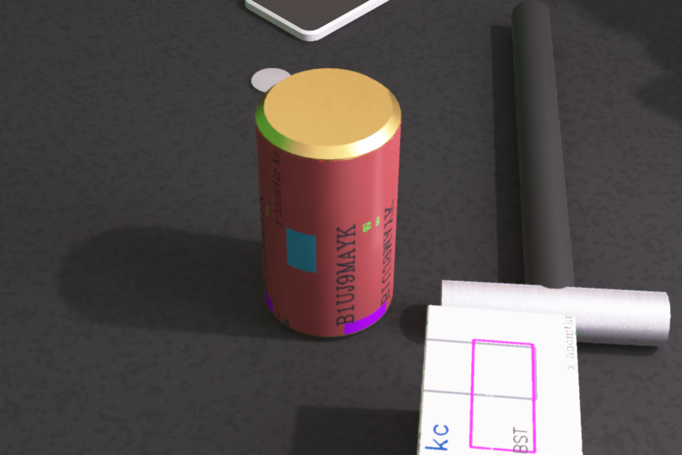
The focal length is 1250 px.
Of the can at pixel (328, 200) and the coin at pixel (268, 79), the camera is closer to the can.
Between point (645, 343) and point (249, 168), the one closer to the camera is point (645, 343).
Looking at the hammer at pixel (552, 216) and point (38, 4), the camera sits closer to the hammer at pixel (552, 216).
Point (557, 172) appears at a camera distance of 68.1 cm.
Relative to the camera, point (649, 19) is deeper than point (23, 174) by 12.1 cm.
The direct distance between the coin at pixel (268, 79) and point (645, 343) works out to 29.9 cm.
